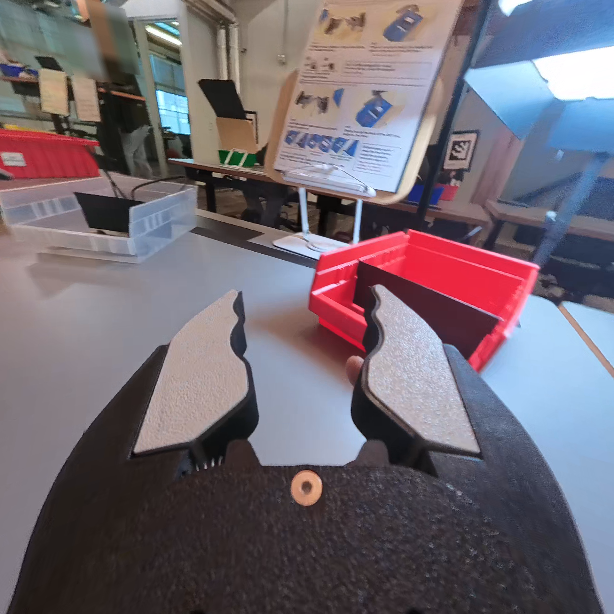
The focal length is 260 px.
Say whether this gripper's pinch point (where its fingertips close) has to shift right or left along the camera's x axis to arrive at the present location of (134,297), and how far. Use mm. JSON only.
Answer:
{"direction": "left", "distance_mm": 255}

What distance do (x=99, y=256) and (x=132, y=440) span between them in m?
0.542

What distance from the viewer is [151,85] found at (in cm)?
459.9

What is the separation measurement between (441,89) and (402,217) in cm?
127.6

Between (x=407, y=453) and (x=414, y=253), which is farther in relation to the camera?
(x=414, y=253)

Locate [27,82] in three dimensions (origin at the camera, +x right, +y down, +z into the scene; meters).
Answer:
(-2.758, -2.215, 2.543)

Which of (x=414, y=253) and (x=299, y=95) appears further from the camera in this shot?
(x=299, y=95)

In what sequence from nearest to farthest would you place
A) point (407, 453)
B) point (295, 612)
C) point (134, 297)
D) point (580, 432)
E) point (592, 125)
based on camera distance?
1. point (295, 612)
2. point (407, 453)
3. point (580, 432)
4. point (134, 297)
5. point (592, 125)

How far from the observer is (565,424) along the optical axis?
273 millimetres

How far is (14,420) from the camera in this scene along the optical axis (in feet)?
0.694

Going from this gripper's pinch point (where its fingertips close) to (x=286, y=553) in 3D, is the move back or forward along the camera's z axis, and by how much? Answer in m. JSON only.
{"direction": "back", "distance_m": 0.103}

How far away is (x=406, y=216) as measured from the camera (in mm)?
1653

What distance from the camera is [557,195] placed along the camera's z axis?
80.11 inches

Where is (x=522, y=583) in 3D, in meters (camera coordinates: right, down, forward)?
(0.032, 0.042, 0.039)

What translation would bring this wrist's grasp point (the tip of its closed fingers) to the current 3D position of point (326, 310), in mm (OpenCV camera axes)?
(26, 12, 188)

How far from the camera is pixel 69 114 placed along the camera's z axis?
7.341 feet

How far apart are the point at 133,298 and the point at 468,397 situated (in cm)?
43.2

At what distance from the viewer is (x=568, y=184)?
6.736ft

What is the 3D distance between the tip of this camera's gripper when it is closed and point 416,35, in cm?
62.2

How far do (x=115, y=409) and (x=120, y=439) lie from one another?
1.0 cm

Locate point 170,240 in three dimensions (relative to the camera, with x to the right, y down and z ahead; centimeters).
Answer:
(-30.2, -14.6, 57.0)

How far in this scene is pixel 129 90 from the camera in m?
2.754

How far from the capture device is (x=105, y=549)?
42 millimetres

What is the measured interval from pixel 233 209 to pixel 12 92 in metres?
3.592

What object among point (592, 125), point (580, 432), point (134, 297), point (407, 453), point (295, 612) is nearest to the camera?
point (295, 612)

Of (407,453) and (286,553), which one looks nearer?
(286,553)

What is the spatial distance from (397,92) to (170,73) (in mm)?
6503
